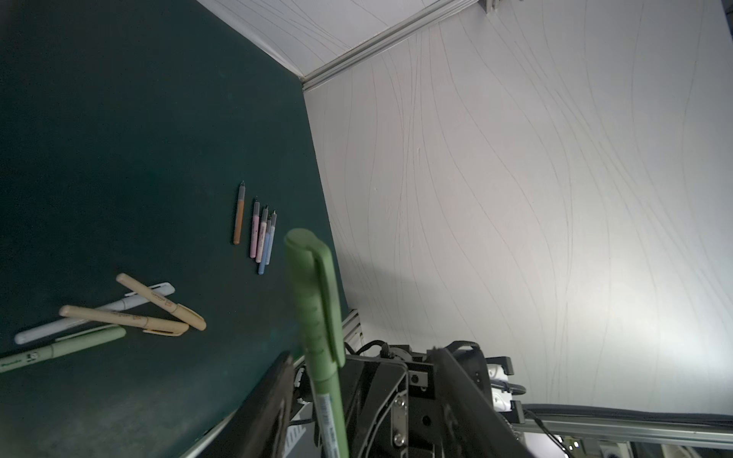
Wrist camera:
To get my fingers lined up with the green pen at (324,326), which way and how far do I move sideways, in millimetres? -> left by 11 mm
